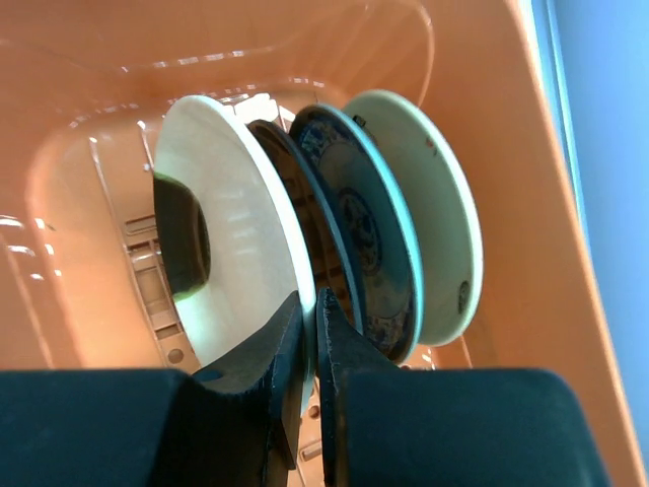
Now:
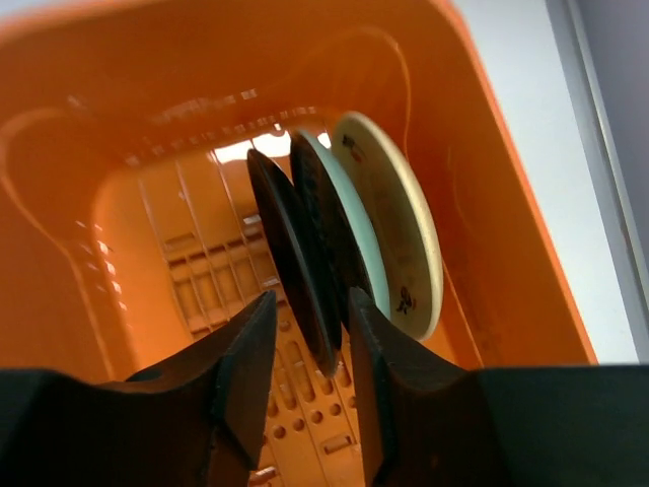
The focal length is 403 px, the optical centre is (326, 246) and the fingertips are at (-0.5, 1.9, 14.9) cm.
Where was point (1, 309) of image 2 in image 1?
out of view
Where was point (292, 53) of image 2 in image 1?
[305, 10]
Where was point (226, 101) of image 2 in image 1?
[210, 61]
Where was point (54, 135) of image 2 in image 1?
out of view
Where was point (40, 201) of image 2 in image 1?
out of view
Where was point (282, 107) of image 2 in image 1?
[271, 73]
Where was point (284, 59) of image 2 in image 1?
[293, 16]
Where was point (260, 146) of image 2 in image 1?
[240, 116]
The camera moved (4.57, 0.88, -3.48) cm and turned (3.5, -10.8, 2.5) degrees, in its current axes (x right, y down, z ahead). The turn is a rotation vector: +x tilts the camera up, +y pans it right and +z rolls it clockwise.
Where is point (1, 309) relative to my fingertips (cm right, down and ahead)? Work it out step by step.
In image 1: out of view, so can't triangulate
Estimated depth ≈ 18.8 cm
Right of the camera ≈ -15.4 cm
Down from the camera ≈ 3.0 cm
From the fingertips = (right, down, depth) − fingertips = (-15.4, 3.0, 18.8) − (-0.5, 1.9, 14.9) = (-14.9, 1.1, 3.9) cm
Between the fingers? no
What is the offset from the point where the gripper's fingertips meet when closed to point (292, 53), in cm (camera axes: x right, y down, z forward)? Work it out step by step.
In image 1: (305, 10)
Lens distortion: small
With the camera's turn undone = (305, 10) rotated by (-3.5, 10.8, -2.5) degrees = (371, 40)
Parallax in x = 371 − 292 = 79 px
Pixels from centre = 371 − 326 = 45 px
Depth = (focal length × move right − pixels from centre × move ahead) / parallax = (403 × 4.57 − 45 × (-3.48)) / 79 = (1841.71 − (-156.6)) / 79 = 1998.31 / 79 = 25.3 cm
Right of the camera = (x − centre x) × depth / focal length = (292 − 326) × 25.3 / 403 = -2.1 cm
Down from the camera = (y − centre y) × depth / focal length = (53 − 246) × 25.3 / 403 = -12.1 cm
From the fingertips = (right, down, depth) − fingertips = (-2.1, -12.1, 25.3) − (-0.5, 1.9, 14.9) = (-1.6, -14.0, 10.4) cm
Between the fingers? no
